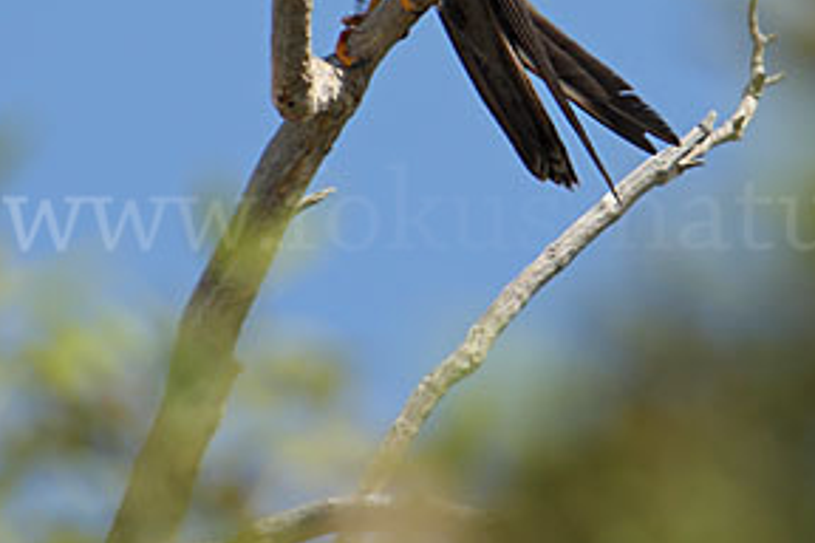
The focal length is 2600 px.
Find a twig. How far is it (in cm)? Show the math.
Pixel: (567, 258)
Opposite edges: (363, 490), (771, 38)
Apparent span = √((771 − 363)² + (490 − 38)²) = 609 px
True span ≈ 31.4 cm
Depth = focal length × true span / apparent span = 2600 × 31.4 / 609 = 134.1 cm
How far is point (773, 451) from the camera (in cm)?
68.2
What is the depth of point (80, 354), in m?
0.746
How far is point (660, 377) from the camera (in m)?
0.685
